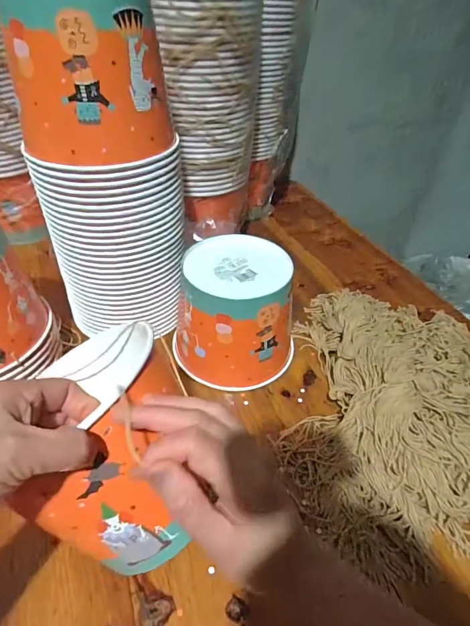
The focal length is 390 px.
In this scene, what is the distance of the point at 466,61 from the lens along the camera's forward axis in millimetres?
1012

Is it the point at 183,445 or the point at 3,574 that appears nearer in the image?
the point at 183,445

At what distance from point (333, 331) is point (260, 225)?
1.102 ft

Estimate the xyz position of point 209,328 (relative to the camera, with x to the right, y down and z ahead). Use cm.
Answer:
(-2.8, 1.8, 43.9)

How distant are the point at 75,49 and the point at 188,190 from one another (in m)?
0.268

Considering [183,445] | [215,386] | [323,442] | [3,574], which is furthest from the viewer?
[215,386]

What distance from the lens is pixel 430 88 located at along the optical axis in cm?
111.5

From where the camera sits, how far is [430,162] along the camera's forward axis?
1.234 m

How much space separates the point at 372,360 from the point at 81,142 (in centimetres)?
39.1

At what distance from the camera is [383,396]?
0.424 m

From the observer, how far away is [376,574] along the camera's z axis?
0.337 m

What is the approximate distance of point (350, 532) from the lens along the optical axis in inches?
13.90

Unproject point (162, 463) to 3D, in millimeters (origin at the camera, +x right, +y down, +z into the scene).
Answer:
(-40, 83, 216)

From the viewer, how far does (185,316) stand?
46.1 cm

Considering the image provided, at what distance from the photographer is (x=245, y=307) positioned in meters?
0.423

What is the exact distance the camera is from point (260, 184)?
75.0 cm

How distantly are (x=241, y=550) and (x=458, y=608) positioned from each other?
247 millimetres

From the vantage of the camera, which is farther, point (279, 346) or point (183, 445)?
point (279, 346)

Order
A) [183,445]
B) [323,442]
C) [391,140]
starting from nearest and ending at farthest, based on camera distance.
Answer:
[183,445], [323,442], [391,140]

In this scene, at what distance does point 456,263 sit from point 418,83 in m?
0.545

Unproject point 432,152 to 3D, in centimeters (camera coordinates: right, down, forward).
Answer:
(61.8, -50.3, 121.5)

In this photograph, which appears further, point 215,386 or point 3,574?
point 215,386

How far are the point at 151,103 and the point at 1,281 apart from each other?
0.230 m
